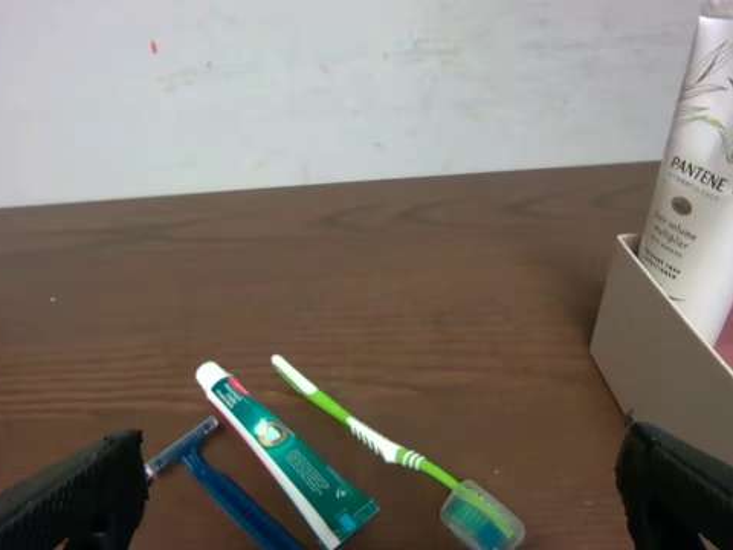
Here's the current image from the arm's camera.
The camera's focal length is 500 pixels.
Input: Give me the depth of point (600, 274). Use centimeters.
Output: 42.0 centimeters.
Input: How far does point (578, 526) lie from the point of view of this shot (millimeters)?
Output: 242 millimeters.
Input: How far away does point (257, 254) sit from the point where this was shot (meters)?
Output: 0.486 meters.
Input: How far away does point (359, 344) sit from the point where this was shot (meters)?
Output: 0.366 meters.
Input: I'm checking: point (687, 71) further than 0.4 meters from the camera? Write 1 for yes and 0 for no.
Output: 0
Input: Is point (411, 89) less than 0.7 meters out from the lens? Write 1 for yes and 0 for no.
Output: 1
